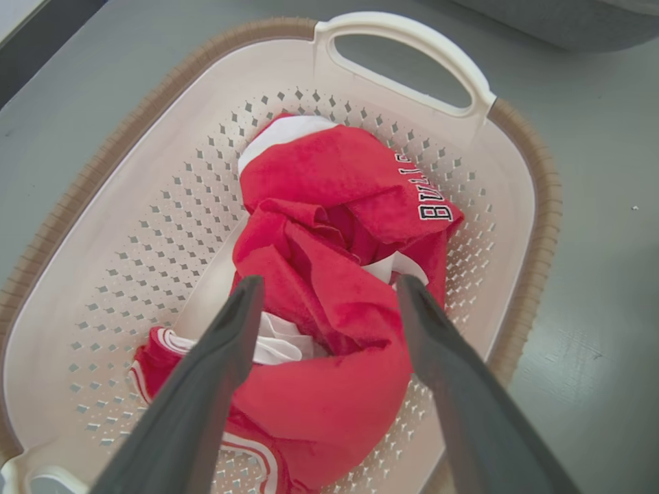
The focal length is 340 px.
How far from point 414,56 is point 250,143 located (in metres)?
0.243

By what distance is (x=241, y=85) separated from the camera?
22.4 cm

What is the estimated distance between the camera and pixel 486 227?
20.4 cm

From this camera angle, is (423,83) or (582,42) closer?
(582,42)

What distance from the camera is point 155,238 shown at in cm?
24.8

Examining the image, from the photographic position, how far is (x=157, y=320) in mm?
288

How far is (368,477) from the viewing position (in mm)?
204

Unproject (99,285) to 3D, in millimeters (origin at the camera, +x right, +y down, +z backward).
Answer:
(-151, 25, -220)

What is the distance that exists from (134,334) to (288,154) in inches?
7.42

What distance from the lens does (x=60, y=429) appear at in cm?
19.2

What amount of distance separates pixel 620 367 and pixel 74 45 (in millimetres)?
701

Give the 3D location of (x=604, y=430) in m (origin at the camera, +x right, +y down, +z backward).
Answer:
(0.220, 0.148, -0.259)

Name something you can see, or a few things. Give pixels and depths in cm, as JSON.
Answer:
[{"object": "lettered garment", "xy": [378, 185], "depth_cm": 20.7}]

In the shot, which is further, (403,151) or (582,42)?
(582,42)

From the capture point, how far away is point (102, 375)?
0.785 ft

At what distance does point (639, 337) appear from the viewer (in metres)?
0.279

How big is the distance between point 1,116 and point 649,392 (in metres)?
0.731

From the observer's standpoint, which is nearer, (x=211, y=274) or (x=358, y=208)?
(x=358, y=208)
